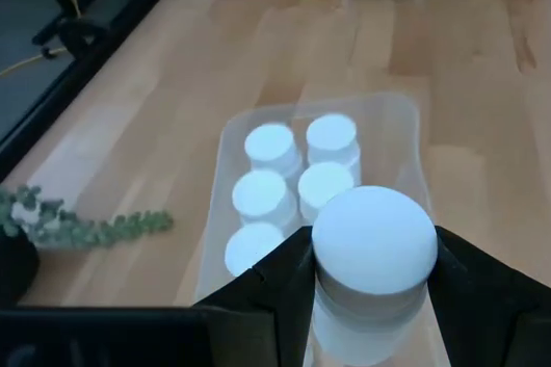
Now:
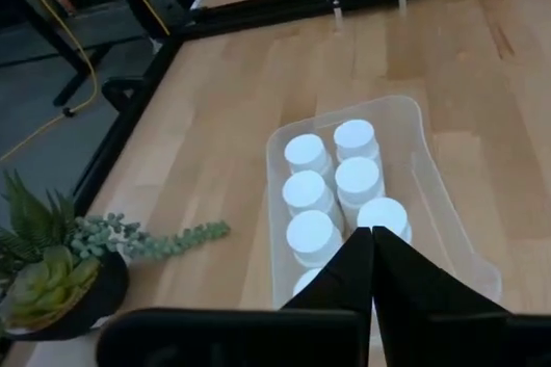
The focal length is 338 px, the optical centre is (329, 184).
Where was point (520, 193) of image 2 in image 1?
[521, 235]
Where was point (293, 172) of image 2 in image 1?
[253, 168]
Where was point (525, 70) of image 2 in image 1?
[546, 87]
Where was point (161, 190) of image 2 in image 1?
[103, 162]
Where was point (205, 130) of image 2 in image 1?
[169, 98]
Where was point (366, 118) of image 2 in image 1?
[350, 115]
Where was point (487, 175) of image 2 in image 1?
[485, 205]
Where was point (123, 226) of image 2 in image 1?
[38, 202]
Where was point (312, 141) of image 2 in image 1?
[280, 134]
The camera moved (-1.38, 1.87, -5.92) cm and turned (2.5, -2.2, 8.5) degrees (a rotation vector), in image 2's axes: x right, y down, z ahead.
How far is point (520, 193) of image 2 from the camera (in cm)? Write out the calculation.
Same point in image 1: (521, 235)
Lens distortion: small
With the camera's turn undone = (521, 235) rotated by (-2.5, 2.2, -8.5) degrees = (546, 221)
Disparity in y = 221 − 193 = 28 px
Pixels from centre = 221 − 184 = 37 px
Depth = (focal length × move down − pixels from centre × move ahead) / disparity = (338 × 1.87 − 37 × (-5.92)) / 28 = (632.06 − (-219.04)) / 28 = 851.1 / 28 = 30.4 cm
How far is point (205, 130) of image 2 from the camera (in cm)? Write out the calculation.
Same point in image 1: (169, 98)
Lens distortion: small
With the camera's turn undone = (169, 98) rotated by (-2.5, 2.2, -8.5) degrees = (176, 138)
Disparity in x = 176 − 205 = -29 px
Pixels from centre = 176 − 329 = -153 px
Depth = (focal length × move right − pixels from centre × move ahead) / disparity = (338 × (-1.38) − (-153) × (-5.92)) / (-29) = (-466.44 − 905.76) / (-29) = -1372.2 / (-29) = 47.3 cm
